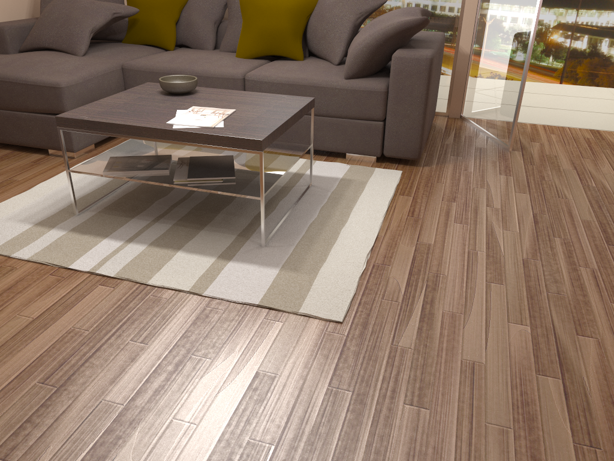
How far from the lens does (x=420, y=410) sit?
1723mm

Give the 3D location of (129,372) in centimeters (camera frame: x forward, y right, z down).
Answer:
(185, -62, 49)

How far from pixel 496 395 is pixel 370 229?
123 cm

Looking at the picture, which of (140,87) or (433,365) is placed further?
(140,87)

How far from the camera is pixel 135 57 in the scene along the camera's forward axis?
4215mm

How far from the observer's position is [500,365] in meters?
1.92

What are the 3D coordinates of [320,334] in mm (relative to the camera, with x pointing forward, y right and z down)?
(2056, 52, 402)

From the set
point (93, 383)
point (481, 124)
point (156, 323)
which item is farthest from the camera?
point (481, 124)

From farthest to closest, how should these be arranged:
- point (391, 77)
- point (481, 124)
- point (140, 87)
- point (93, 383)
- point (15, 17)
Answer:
point (15, 17), point (481, 124), point (391, 77), point (140, 87), point (93, 383)

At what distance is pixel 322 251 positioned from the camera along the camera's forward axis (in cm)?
262

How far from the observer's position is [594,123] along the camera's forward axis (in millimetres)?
4782

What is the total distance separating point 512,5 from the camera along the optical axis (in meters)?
3.92

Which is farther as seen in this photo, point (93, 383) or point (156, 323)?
point (156, 323)

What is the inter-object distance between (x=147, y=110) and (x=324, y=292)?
138cm

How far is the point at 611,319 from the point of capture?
218 centimetres

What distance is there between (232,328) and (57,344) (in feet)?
2.12

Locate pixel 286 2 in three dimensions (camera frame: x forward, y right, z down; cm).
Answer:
(412, -16, -176)

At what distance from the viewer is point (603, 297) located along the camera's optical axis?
2323mm

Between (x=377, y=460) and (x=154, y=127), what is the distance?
5.82ft

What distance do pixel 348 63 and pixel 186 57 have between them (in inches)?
52.7

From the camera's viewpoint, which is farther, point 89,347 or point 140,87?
point 140,87

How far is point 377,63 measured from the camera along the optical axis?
362 cm

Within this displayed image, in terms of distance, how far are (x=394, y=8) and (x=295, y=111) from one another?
2394 millimetres
